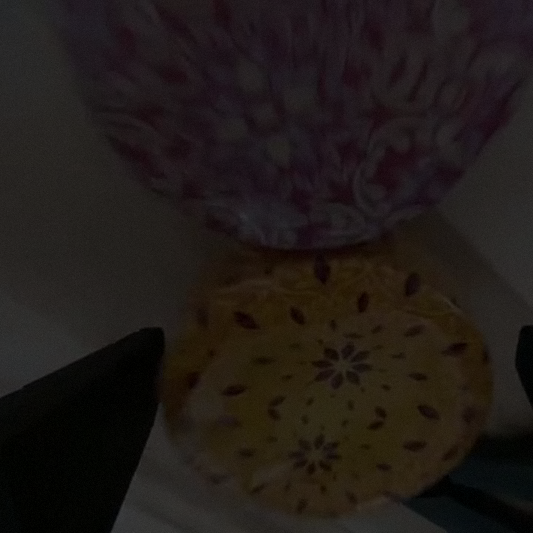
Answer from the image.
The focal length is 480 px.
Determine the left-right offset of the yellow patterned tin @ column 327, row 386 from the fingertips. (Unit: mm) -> 6 mm left
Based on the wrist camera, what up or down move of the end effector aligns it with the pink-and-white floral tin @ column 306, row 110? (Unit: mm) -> 53 mm up
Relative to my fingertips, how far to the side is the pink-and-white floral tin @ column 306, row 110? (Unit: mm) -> 10 mm left
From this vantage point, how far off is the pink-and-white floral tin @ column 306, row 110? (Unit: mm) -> 60 mm
